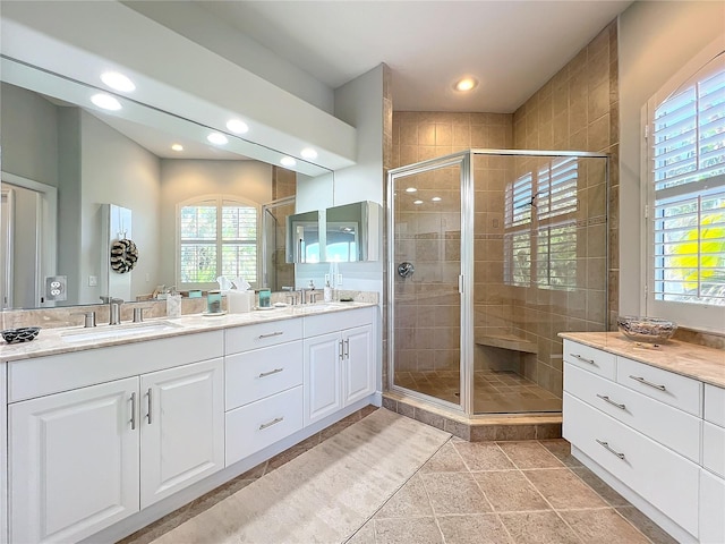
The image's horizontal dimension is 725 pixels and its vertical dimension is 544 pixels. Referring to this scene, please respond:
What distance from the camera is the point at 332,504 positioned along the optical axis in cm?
149

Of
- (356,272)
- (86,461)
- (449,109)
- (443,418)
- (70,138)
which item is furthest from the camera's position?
(449,109)

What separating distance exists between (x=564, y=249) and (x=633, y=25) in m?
1.55

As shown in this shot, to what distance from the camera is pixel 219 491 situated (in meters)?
1.59

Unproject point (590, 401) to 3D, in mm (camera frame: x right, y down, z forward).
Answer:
(1274, 724, 1646)

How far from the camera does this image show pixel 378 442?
2.04m

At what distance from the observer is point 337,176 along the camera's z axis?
2900 millimetres

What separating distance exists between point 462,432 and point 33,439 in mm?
2235

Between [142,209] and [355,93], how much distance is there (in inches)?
81.9

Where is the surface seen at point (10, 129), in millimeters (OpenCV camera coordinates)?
(-1683, -680, 1411)

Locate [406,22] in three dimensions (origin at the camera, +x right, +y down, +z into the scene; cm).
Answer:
(31, -180, 212)

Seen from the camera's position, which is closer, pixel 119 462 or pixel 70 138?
pixel 119 462

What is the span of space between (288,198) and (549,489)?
106 inches

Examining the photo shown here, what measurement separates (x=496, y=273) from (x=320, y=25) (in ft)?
8.01

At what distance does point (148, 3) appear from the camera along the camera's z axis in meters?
1.75

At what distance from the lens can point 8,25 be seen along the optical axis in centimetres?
117

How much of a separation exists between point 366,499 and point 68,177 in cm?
232

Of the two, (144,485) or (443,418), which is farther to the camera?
(443,418)

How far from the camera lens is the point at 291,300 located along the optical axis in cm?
265

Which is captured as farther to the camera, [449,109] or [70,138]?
[449,109]

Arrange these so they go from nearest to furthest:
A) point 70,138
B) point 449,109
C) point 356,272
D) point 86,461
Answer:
point 86,461 → point 70,138 → point 356,272 → point 449,109

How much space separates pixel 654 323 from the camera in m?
1.60

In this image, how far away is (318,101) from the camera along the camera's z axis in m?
2.83
